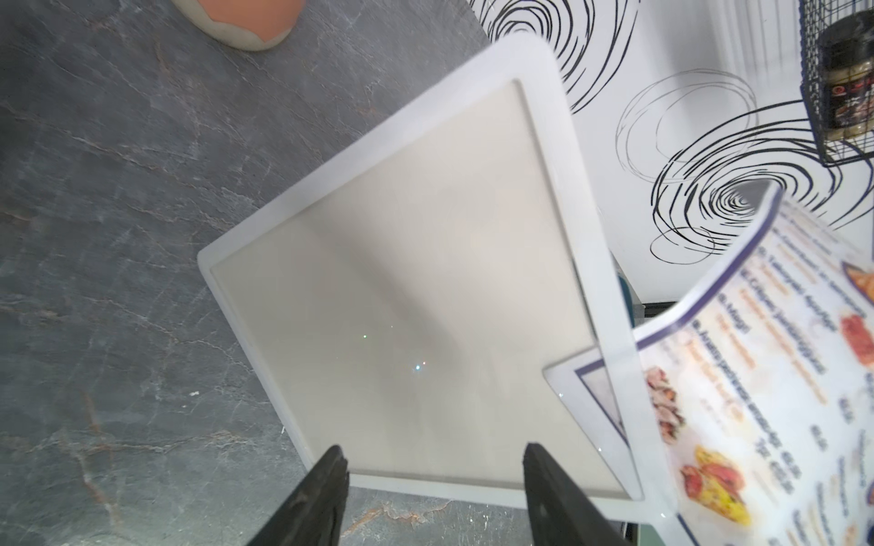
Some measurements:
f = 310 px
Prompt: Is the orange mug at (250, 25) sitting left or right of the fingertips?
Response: Left

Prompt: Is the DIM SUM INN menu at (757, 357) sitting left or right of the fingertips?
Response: Right

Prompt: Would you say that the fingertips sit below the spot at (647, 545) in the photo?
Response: Nope

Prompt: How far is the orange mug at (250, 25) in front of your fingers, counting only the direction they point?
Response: Approximately 7.4 in

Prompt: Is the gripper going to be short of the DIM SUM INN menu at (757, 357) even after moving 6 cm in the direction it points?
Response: Nope

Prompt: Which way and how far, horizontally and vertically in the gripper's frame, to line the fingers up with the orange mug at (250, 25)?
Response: Left 4.8 in; up 5.4 in

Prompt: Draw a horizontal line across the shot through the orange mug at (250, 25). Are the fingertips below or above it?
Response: Below

